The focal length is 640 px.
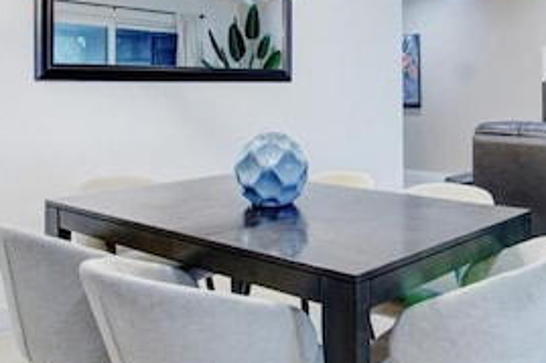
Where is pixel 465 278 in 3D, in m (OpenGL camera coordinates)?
(0.71, -0.35, -2.28)

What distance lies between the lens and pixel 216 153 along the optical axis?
434cm

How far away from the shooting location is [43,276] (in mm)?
2028

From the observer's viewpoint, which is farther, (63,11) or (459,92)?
(459,92)

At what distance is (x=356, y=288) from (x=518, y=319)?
0.42 metres

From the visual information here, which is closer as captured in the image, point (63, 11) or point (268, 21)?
point (63, 11)

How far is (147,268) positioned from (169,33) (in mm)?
2439

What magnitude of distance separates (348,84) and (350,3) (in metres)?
0.67

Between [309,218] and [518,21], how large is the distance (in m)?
5.60

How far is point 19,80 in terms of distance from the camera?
3.53 metres

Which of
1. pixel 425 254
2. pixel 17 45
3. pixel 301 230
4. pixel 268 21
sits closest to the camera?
pixel 425 254

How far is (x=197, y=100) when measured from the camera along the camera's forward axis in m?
4.23

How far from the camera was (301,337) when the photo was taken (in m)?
1.71

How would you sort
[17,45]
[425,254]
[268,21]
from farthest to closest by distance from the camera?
[268,21] → [17,45] → [425,254]

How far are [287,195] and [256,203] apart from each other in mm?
118

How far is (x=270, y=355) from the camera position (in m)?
1.65

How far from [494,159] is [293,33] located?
1.95m

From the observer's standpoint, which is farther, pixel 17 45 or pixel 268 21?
pixel 268 21

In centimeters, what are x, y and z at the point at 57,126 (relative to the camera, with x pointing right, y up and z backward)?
(-113, 31, -368)

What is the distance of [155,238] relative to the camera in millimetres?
2128

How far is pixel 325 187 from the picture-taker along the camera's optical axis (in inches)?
113

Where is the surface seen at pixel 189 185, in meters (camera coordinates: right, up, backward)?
(-0.36, -0.01, -3.01)

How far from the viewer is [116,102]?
3.86m
